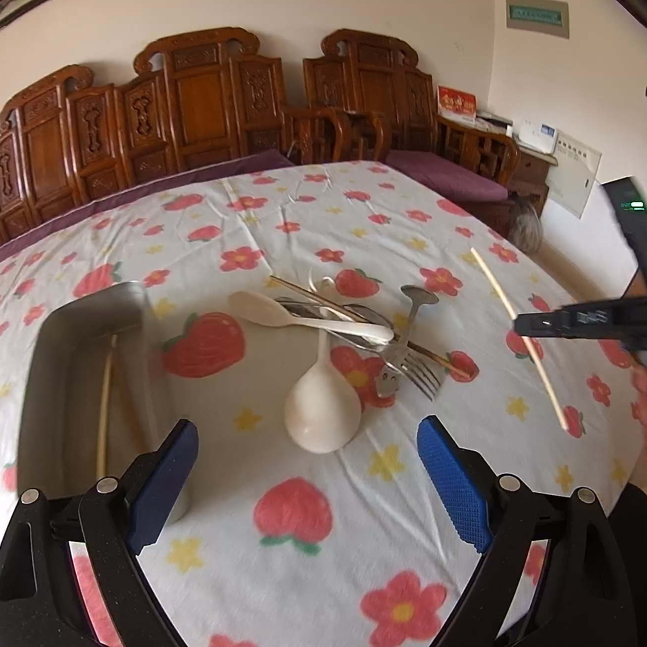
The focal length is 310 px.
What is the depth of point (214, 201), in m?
0.50
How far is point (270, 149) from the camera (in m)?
1.11
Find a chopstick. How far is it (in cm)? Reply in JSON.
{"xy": [559, 412], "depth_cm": 21.0}
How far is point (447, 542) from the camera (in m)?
0.15
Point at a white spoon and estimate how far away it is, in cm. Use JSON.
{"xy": [252, 306], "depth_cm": 28.8}
